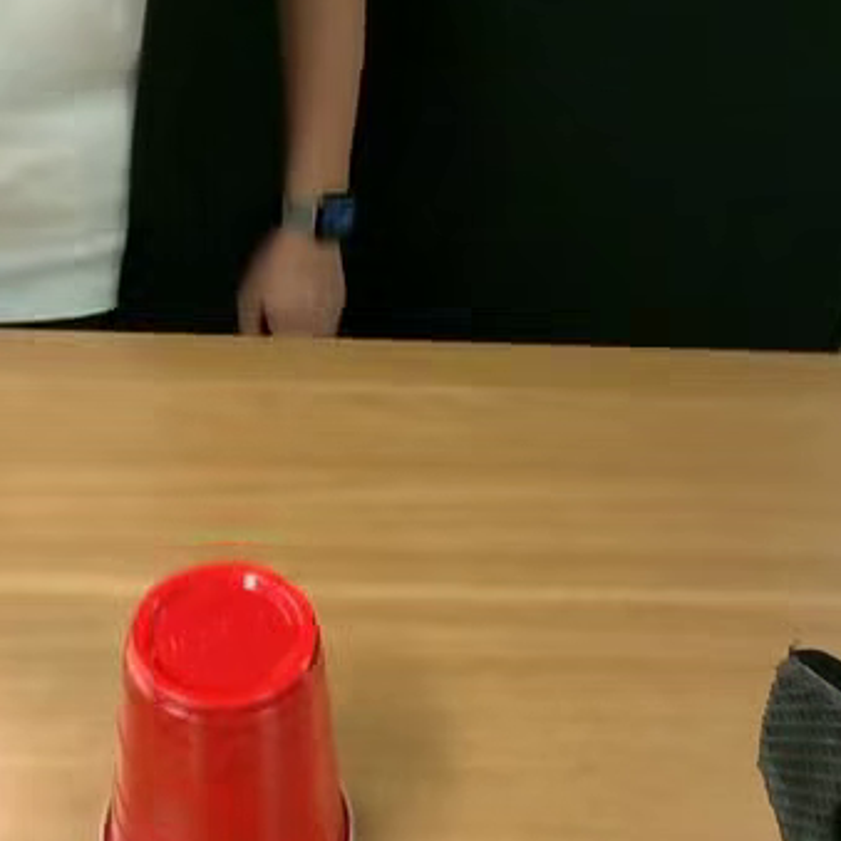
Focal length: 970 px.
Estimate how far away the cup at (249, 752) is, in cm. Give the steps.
Physical size ≈ 7.1 cm
Edge pixels: (120, 752), (333, 752)
Size in the image = 333 - 120 = 213 px
Distance = focal length · physical size / size in the image = 970 · 7.1 / 213 = 32.3 cm
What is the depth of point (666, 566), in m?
0.49
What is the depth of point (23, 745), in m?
0.40
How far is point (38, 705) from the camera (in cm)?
41.5
